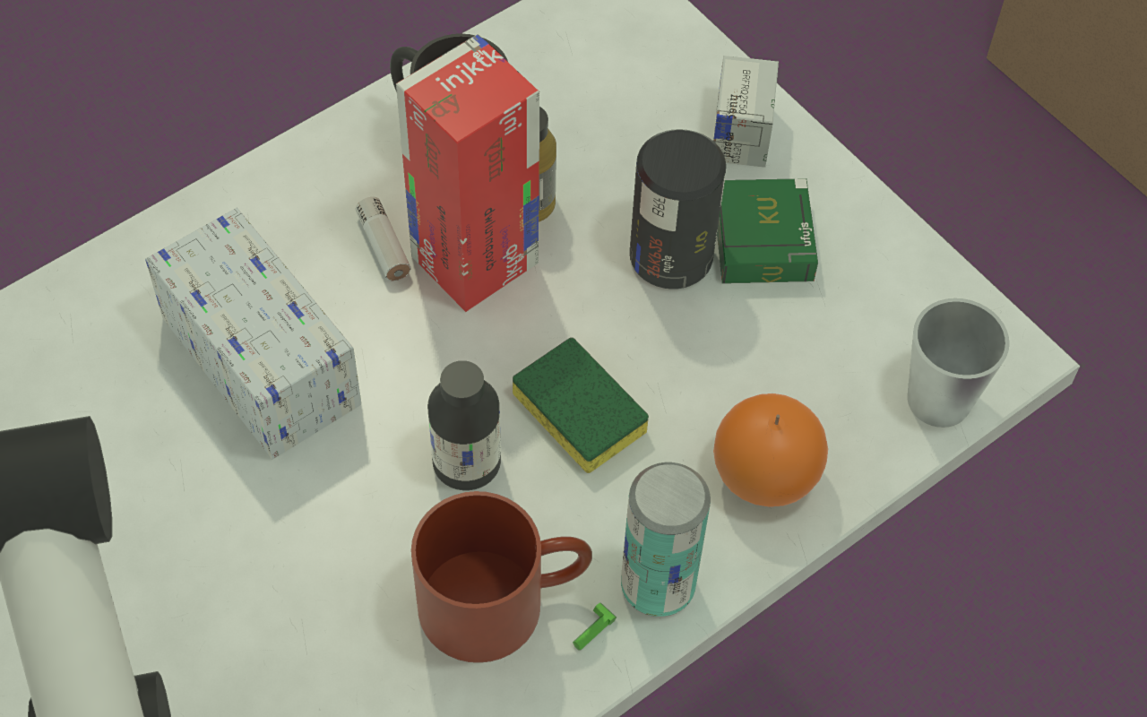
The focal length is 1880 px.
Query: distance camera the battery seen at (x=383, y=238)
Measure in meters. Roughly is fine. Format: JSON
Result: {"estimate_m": 1.5}
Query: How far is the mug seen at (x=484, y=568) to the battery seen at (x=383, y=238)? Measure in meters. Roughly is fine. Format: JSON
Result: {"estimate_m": 0.3}
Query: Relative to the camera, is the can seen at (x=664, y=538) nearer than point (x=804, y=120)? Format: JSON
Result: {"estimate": true}
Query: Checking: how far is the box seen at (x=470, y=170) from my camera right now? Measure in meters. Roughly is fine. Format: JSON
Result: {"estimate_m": 1.3}
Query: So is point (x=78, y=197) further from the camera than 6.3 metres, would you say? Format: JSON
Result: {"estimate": false}
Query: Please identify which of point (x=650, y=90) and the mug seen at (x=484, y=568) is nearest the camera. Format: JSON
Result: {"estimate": "mug seen at (x=484, y=568)"}
